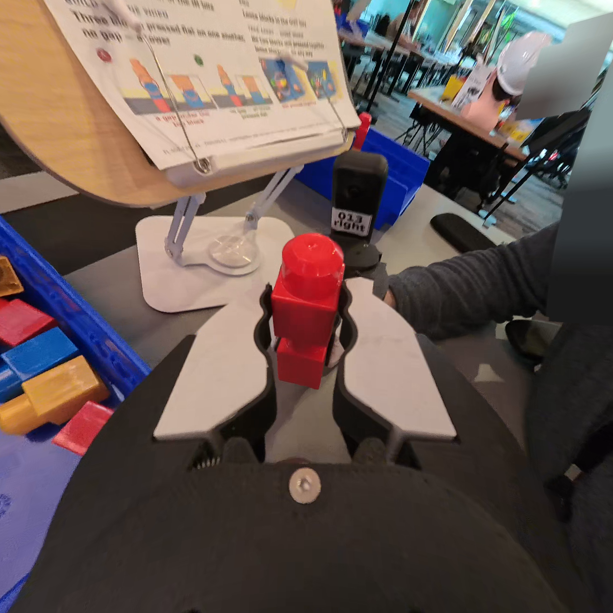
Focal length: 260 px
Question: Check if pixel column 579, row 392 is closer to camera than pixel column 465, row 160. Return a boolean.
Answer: True

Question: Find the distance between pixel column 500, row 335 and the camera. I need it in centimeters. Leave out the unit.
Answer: 45.2

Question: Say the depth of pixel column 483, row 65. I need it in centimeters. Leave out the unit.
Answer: 150.0

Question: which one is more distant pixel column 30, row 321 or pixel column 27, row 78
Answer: pixel column 30, row 321

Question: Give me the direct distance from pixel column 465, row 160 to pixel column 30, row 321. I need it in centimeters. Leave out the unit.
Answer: 226.4

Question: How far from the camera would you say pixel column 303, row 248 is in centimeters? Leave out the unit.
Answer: 10.8

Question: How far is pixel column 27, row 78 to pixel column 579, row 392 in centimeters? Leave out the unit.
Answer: 50.7

